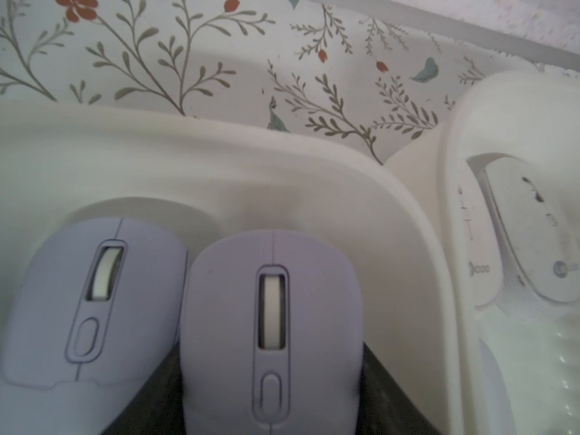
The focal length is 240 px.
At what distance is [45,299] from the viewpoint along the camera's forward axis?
0.252ft

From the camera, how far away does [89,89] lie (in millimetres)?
115

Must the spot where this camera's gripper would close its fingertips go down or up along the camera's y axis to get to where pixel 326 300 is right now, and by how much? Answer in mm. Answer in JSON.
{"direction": "up", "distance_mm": 26}

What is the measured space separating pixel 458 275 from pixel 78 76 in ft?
0.606

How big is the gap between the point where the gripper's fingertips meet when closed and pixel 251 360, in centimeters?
3.3

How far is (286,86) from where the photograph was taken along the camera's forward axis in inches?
5.69

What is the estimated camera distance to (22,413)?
6.8 centimetres

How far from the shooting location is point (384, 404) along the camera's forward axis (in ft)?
0.207

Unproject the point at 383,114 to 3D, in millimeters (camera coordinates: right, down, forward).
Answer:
(61, -64, 165)

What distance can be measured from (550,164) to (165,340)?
242 millimetres

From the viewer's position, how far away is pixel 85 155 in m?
0.076

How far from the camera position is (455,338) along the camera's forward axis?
0.272ft

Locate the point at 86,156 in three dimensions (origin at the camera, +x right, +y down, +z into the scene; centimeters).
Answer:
(-6.9, -1.9, 7.7)

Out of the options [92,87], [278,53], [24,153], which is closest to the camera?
[24,153]

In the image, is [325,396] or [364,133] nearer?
[325,396]

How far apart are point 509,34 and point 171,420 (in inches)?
15.42

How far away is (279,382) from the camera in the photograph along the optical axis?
66 millimetres

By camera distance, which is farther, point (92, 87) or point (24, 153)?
point (92, 87)

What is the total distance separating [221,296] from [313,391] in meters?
0.034

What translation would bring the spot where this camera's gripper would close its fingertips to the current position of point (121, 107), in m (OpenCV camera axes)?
(-0.080, -0.102, 0.022)

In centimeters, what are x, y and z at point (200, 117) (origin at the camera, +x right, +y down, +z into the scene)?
(-5.0, -5.1, 13.0)

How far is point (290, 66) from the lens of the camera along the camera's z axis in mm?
147

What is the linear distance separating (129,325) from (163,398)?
0.121ft

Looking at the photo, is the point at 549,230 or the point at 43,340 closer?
the point at 43,340

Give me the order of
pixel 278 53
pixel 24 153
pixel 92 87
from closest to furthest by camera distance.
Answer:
pixel 24 153 < pixel 92 87 < pixel 278 53

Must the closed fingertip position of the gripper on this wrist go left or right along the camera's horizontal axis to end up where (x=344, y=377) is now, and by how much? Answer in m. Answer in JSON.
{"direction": "right", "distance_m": 0.022}

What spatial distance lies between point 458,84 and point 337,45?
0.330 ft
